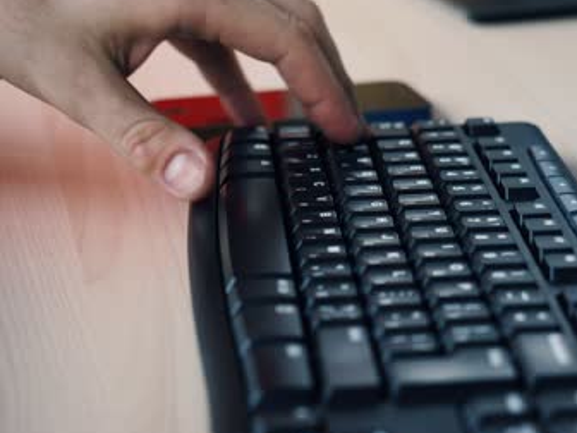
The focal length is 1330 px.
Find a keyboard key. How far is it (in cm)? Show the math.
Pixel: (452, 375)
Opposite edges: (390, 382), (514, 368)
Span in the image = √((514 - 390)² + (382 - 368)²) = 125 px
Actual span ≈ 3.5 cm
Distance from the camera = focal length · actual span / span in the image = 1330 · 3.5 / 125 = 37.2 cm
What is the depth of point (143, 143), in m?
0.471
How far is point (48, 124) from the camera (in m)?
0.553
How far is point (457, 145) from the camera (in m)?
0.500
